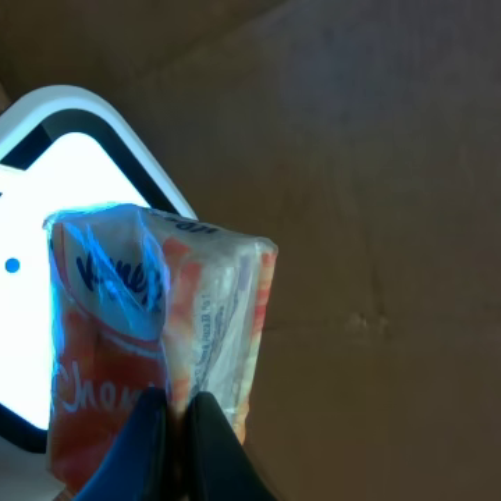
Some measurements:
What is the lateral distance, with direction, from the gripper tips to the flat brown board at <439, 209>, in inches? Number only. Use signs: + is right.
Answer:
3.8
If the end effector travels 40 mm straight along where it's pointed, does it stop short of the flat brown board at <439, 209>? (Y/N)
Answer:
Y
